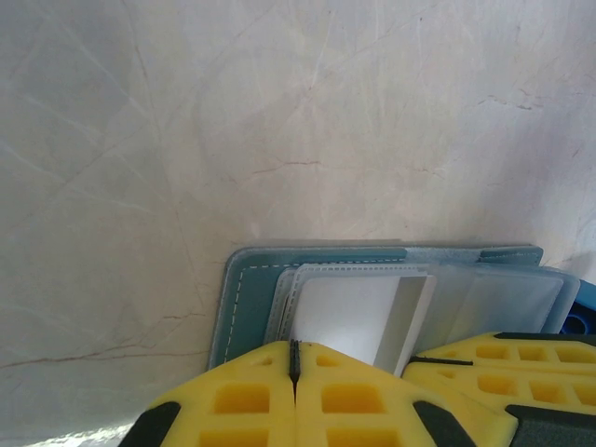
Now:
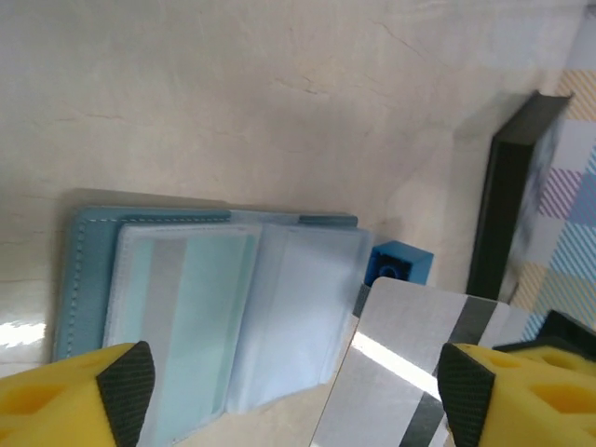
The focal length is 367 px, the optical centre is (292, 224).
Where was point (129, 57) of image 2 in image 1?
[337, 87]
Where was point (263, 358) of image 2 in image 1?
hidden
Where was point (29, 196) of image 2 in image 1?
[218, 260]
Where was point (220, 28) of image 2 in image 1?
[439, 37]
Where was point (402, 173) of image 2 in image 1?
out of view
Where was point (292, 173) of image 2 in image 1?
[485, 210]
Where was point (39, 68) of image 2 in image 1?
[244, 113]
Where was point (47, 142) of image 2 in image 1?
[242, 199]
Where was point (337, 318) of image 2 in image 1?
hidden
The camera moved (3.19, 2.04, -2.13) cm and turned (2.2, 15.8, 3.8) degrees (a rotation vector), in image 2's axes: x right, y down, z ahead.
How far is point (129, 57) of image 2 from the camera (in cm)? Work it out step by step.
Match in image 1: (337, 87)
Lens distortion: small
Corrected for the turn = (337, 87) rotated by (-2.2, -15.8, -3.8) degrees = (227, 103)
Disparity in x = 227 - 129 = 98 px
Pixels from centre = 227 - 292 = -65 px
Depth = (focal length * move right - pixels from centre * move ahead) / disparity = (367 * 3.19 - (-65) * (-2.13)) / 98 = (1170.73 - 138.45) / 98 = 1032.28 / 98 = 10.5 cm
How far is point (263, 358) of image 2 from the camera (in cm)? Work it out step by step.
Match in image 1: hidden, so can't triangulate
Depth by eye ~ 17.7 cm
